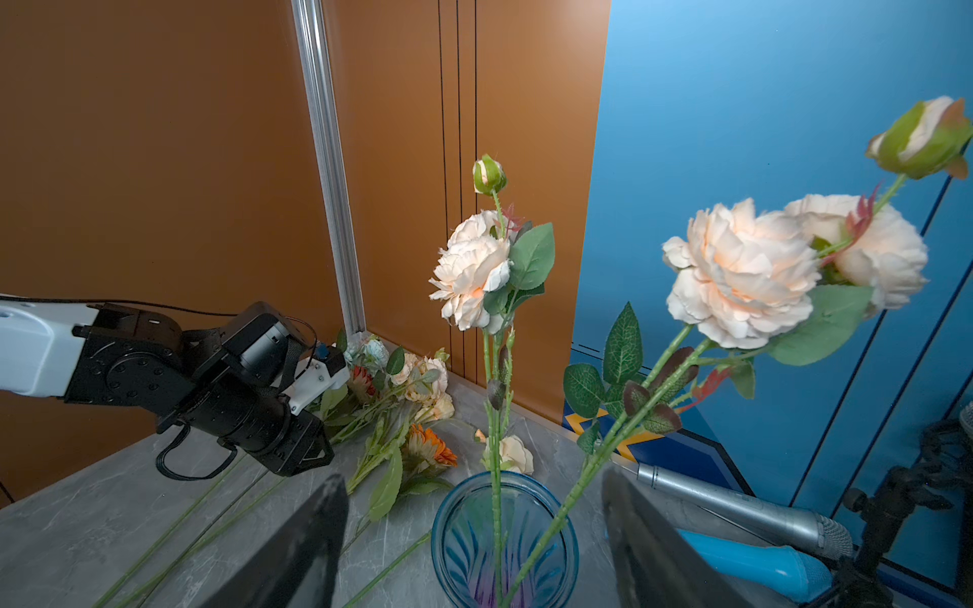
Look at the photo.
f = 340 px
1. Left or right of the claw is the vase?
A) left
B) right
B) right
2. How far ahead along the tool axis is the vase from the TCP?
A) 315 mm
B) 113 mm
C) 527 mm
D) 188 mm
B) 113 mm
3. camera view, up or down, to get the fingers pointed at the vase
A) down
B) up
A) down
